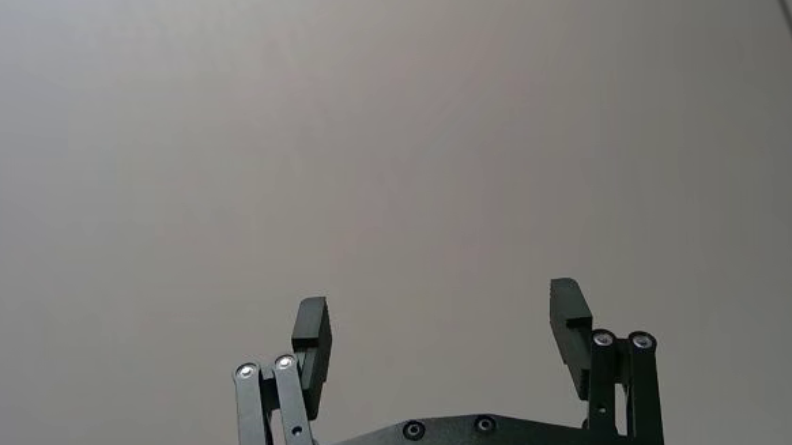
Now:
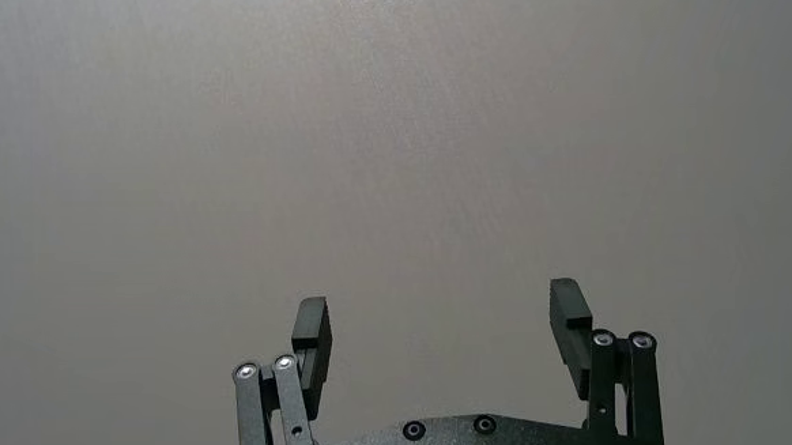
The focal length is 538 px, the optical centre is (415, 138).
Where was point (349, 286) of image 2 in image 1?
[101, 147]
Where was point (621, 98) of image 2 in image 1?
out of view
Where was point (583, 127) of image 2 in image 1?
[332, 1]
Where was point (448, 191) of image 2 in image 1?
[203, 56]
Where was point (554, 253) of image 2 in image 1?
[304, 113]
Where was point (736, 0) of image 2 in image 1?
out of view
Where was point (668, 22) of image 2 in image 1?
out of view
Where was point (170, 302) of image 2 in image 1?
out of view
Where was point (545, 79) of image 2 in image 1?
out of view
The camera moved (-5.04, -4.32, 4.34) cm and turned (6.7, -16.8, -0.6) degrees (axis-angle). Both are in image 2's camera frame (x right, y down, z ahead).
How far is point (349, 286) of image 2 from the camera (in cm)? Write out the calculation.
Same point in image 1: (101, 147)
Lens distortion: small
With the camera's turn undone = (101, 147) rotated by (-6.7, 16.8, 0.6) degrees = (284, 204)
Shift in y = 204 − 286 = -82 px
Pixels from centre = 204 − 138 = 66 px
Depth = (focal length × move down − pixels from centre × move ahead) ÷ shift = (538 × (-4.32) − 66 × 4.34) ÷ (-82) = (-2324.16 − 286.44) ÷ (-82) = -2610.6 ÷ (-82) = 31.8 cm
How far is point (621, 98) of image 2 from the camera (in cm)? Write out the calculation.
Same point in image 1: out of view, so can't triangulate
Depth ≈ 33.4 cm
